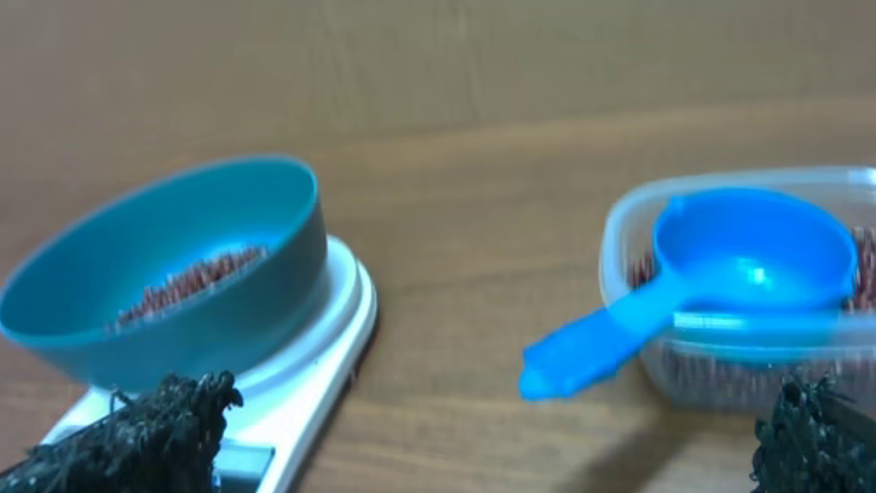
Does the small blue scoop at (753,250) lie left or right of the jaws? right
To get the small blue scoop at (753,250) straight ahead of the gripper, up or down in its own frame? down
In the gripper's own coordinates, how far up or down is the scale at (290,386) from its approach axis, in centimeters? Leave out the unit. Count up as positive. -14.3
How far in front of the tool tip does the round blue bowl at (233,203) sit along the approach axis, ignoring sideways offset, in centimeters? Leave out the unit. 27.9
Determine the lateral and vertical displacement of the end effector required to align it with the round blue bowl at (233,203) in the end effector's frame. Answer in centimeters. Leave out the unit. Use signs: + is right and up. -18.6, -8.8
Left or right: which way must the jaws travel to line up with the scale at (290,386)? left
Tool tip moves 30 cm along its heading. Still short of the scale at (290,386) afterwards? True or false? False
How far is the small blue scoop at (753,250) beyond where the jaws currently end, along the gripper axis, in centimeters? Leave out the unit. 18.4
